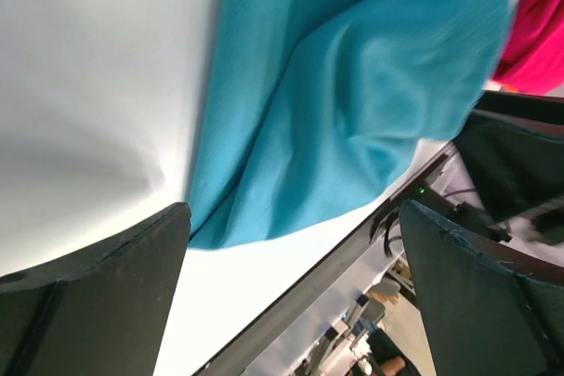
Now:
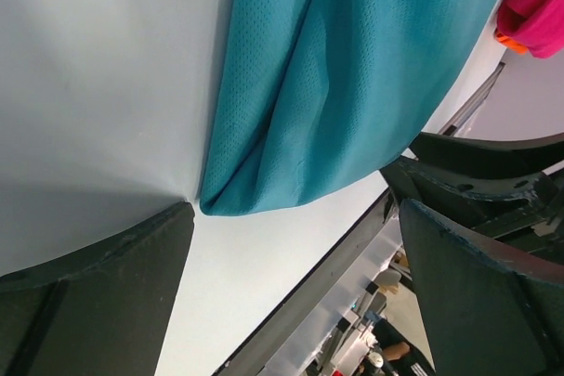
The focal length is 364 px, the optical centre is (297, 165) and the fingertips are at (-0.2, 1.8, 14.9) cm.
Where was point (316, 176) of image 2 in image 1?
[282, 219]
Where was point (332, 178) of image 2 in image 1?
[293, 221]
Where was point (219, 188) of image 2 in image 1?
[197, 227]
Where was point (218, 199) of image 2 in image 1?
[196, 235]
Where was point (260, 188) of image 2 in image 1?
[230, 229]
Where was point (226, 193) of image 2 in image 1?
[202, 231]
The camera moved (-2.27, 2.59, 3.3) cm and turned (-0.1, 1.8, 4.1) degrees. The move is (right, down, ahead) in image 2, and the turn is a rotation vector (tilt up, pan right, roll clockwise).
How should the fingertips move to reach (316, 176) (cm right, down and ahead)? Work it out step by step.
Match in image 1: (282, 219)
Lens distortion: small
Corrected for the turn = (282, 219) rotated by (0.1, -1.8, -4.1) degrees = (274, 220)
Shift in y = 220 − 176 = 44 px
Pixels from centre = 220 − 165 = 55 px
Depth = (focal length × move down − pixels from centre × move ahead) / shift = (364 × 2.59 − 55 × 3.3) / 44 = (942.76 − 181.5) / 44 = 761.26 / 44 = 17.3 cm
Right of the camera = (x − centre x) × depth / focal length = (316 − 297) × 17.3 / 364 = 0.9 cm
Down from the camera = (y − centre y) × depth / focal length = (176 − 165) × 17.3 / 364 = 0.5 cm
From the fingertips = (right, down, depth) − fingertips = (0.9, 0.5, 17.3) − (-0.2, 1.8, 14.9) = (1.1, -1.3, 2.4) cm
Between the fingers? no
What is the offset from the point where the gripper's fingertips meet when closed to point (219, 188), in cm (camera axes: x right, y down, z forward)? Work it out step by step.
Match in image 1: (197, 227)
Lens distortion: small
Corrected for the turn = (197, 227) rotated by (0.1, -1.8, -4.1) degrees = (189, 234)
Shift in y = 234 − 188 = 46 px
Pixels from centre = 234 − 165 = 69 px
Depth = (focal length × move down − pixels from centre × move ahead) / shift = (364 × 2.59 − 69 × 3.3) / 46 = (942.76 − 227.7) / 46 = 715.06 / 46 = 15.5 cm
Right of the camera = (x − centre x) × depth / focal length = (219 − 297) × 15.5 / 364 = -3.3 cm
Down from the camera = (y − centre y) × depth / focal length = (188 − 165) × 15.5 / 364 = 1.0 cm
From the fingertips = (right, down, depth) − fingertips = (-3.3, 1.0, 15.5) − (-0.2, 1.8, 14.9) = (-3.1, -0.8, 0.6) cm
Between the fingers? maybe
